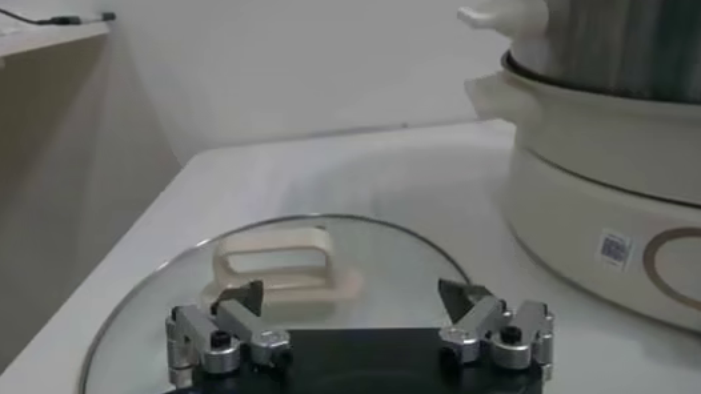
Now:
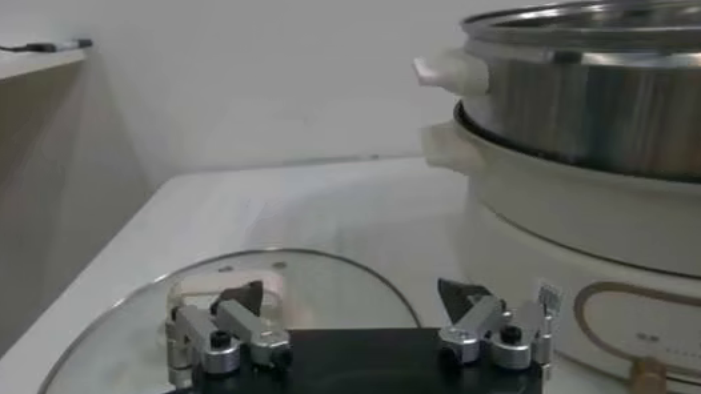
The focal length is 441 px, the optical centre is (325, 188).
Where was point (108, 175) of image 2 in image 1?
[136, 150]
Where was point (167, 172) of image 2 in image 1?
[194, 146]
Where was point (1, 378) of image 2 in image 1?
[50, 343]
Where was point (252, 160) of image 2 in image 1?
[279, 131]
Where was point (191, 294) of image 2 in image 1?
[237, 253]
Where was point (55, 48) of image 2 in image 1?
[79, 21]
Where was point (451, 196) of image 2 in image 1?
[488, 159]
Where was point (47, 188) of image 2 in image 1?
[76, 166]
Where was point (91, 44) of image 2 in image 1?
[114, 17]
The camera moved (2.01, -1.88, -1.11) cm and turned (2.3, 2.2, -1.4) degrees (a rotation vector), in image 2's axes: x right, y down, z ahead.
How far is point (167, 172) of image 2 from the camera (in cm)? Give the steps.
Same point in image 1: (194, 146)
Lens distortion: small
Corrected for the turn = (194, 146) rotated by (-2.3, -2.2, 1.4) degrees = (177, 160)
Shift in y = 160 - 172 = -12 px
Pixels from centre = 160 - 188 = -28 px
Depth = (focal length · move down - pixels from centre · move ahead) / shift = (441 · (-1.88) - (-28) · (-1.11)) / (-12) = (-829.08 - 31.08) / (-12) = -860.16 / (-12) = 71.7 cm
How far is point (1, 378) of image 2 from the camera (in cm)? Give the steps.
Same point in image 1: (50, 343)
Lens distortion: small
Corrected for the turn = (50, 343) rotated by (-2.3, -2.2, 1.4) degrees = (17, 360)
Shift in y = 360 - 378 = -18 px
Pixels from centre = 360 - 188 = 172 px
Depth = (focal length · move down - pixels from centre · move ahead) / shift = (441 · (-1.88) - 172 · (-1.11)) / (-18) = (-829.08 - (-190.92)) / (-18) = -638.16 / (-18) = 35.5 cm
